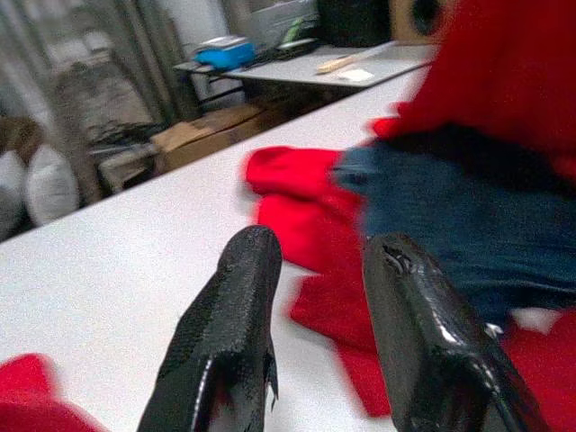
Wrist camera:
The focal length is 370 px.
**If you measured from the camera, would the spot at (x=250, y=215) or the spot at (x=441, y=218) be closer?
(A) the spot at (x=250, y=215)
(B) the spot at (x=441, y=218)**
B

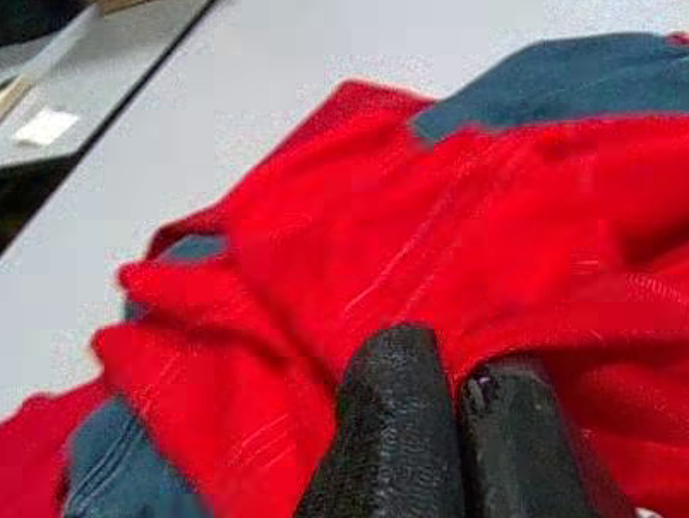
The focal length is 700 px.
**If you measured from the camera, would the spot at (x=268, y=249) or the spot at (x=554, y=407) be closer?
(A) the spot at (x=554, y=407)
(B) the spot at (x=268, y=249)**
A

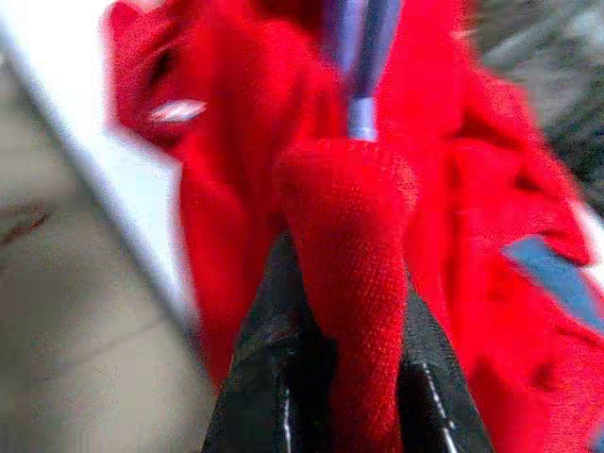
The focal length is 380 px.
**If you measured from the camera, would the spot at (x=97, y=154) or the spot at (x=407, y=334) be closer?
(A) the spot at (x=97, y=154)
(B) the spot at (x=407, y=334)**
B

